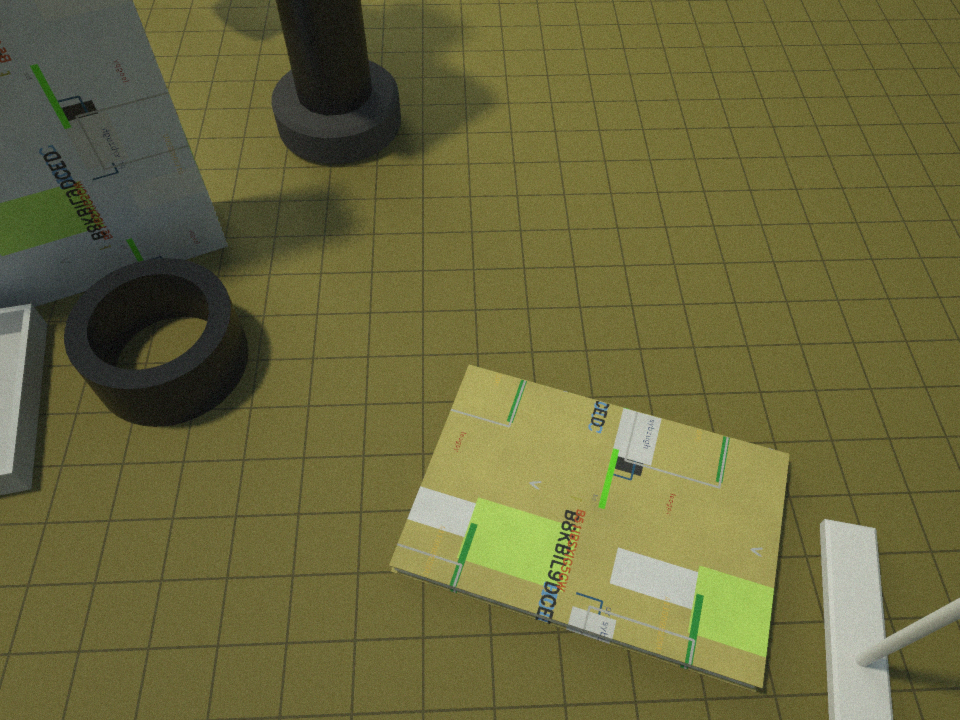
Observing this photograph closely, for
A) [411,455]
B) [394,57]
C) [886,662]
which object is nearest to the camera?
[886,662]

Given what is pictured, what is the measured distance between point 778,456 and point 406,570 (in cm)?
24.2

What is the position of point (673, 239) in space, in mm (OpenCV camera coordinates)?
(151, -94, 600)

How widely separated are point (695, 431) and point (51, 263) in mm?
452

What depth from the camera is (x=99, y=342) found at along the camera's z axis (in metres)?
0.507

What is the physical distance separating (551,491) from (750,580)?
0.124 m

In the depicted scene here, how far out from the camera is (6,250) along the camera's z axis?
1.678 ft

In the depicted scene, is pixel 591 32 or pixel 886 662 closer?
pixel 886 662

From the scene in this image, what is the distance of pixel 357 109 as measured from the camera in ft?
2.060

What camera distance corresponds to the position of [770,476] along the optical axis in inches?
18.78

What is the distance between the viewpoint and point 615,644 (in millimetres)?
432

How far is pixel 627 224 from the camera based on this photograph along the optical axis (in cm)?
60.8

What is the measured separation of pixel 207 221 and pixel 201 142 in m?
0.130

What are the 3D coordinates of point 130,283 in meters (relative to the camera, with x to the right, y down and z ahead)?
(-0.233, -0.051, 0.514)

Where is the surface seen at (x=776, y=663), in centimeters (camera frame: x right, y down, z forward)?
(16.5, 16.9, 42.8)

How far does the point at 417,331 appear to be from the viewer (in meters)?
0.550

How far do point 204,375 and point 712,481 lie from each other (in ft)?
1.063

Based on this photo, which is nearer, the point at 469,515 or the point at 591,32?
the point at 469,515

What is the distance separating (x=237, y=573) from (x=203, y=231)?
0.257 m

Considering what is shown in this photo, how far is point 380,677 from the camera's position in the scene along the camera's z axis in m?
0.422

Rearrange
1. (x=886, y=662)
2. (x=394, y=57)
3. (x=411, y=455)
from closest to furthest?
(x=886, y=662), (x=411, y=455), (x=394, y=57)

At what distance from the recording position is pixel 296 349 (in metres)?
0.540

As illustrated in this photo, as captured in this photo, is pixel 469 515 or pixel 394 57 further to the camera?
pixel 394 57
